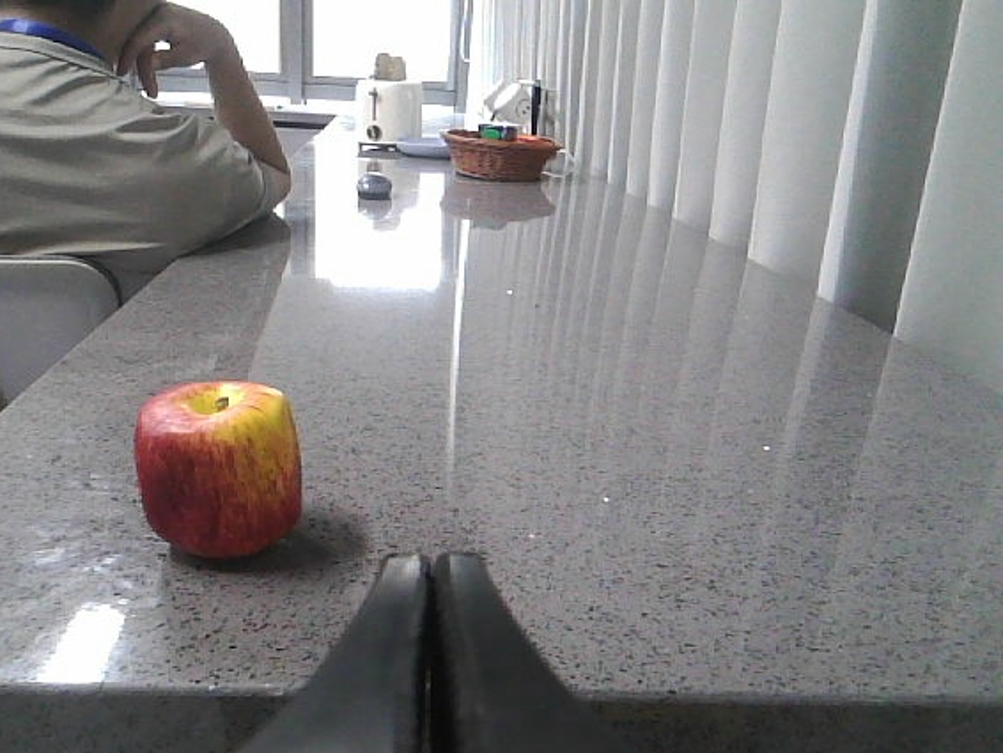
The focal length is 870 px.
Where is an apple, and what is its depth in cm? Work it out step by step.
Pixel: (218, 468)
Edge pixels: (214, 381), (223, 558)
Apparent size = sqrt((223 - 214)^2 + (558 - 381)^2) = 177 px
Real size ≈ 7.6 cm
Distance from the camera = focal length * real size / apparent size = 870 * 7.6 / 177 = 37.4 cm
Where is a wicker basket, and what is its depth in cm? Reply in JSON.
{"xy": [502, 158], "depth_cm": 173.1}
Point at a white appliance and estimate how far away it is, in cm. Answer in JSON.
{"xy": [387, 110], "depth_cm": 219.3}
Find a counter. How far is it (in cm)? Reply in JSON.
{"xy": [649, 445], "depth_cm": 51.0}
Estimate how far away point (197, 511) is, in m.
0.349
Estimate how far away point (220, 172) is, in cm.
99.5
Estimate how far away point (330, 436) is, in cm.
49.6
